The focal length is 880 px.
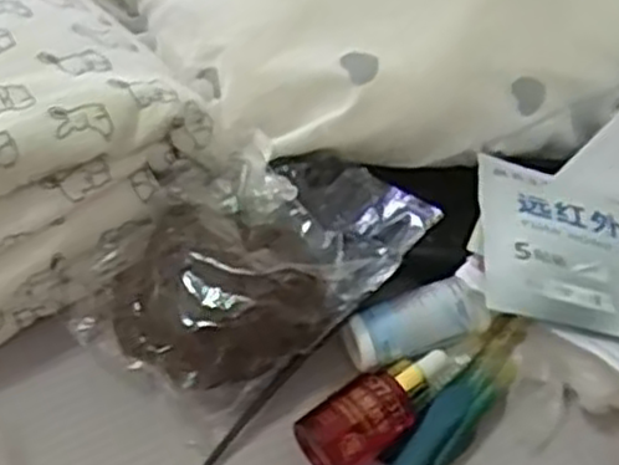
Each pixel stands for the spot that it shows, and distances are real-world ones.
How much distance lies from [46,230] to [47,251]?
1.2 centimetres

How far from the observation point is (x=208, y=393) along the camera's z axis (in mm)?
444

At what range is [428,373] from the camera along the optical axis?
1.527 ft

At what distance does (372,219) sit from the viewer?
0.479 meters

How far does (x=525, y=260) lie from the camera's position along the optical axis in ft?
1.493

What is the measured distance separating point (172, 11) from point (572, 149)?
0.263m

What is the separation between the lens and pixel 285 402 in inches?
18.10

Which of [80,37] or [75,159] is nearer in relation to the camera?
[75,159]

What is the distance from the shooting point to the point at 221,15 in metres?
0.535

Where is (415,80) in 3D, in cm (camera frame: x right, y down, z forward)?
(5.7, -8.3, 48.8)

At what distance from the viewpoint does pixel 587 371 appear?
1.451 ft

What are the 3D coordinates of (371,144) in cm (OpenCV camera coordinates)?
(3.4, -4.9, 49.9)

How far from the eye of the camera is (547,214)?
48.4 cm

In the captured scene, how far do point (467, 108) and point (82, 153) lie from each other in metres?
0.215

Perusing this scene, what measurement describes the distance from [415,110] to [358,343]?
134 millimetres

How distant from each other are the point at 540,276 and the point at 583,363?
47 millimetres

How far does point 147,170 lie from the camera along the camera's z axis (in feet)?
1.502

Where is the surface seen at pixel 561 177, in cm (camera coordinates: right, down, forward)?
(14.6, -3.2, 52.8)

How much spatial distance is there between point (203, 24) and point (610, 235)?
26.7 centimetres
